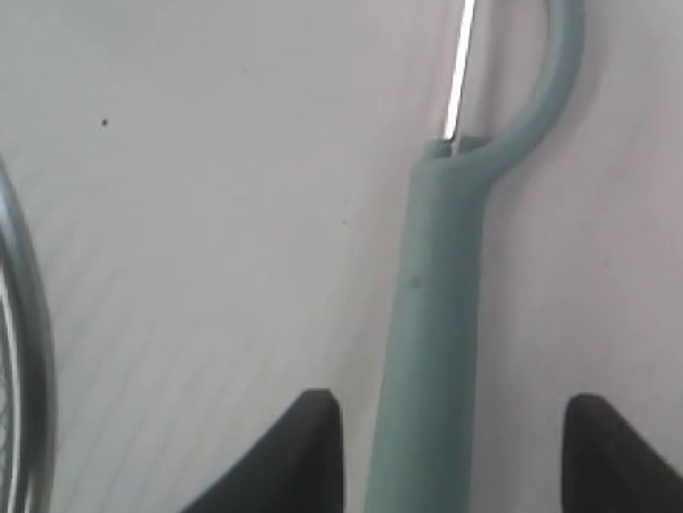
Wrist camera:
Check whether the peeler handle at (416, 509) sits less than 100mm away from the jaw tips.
yes
